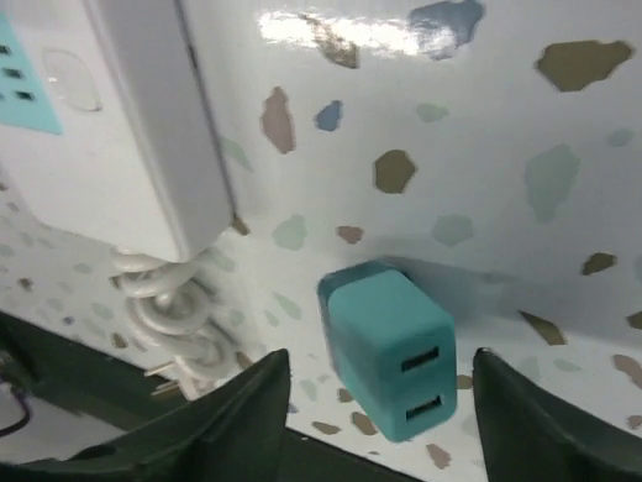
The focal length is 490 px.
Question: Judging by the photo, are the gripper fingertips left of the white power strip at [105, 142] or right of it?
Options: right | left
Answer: right

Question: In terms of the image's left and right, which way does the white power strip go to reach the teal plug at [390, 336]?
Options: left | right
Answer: right

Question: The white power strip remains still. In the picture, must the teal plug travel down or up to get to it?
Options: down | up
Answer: up

